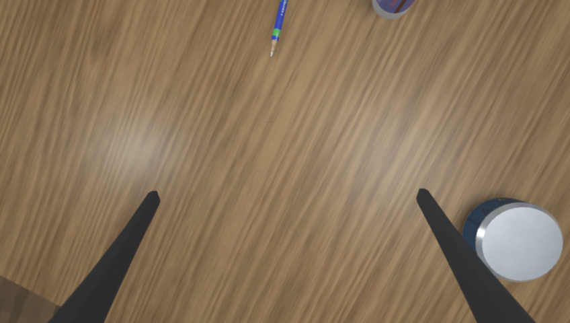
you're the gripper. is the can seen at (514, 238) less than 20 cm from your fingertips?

no

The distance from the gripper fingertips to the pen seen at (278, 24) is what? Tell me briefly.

The fingertips are 28.3 cm from the pen seen at (278, 24).

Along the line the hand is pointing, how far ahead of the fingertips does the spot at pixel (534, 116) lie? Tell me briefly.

21.5 cm forward.

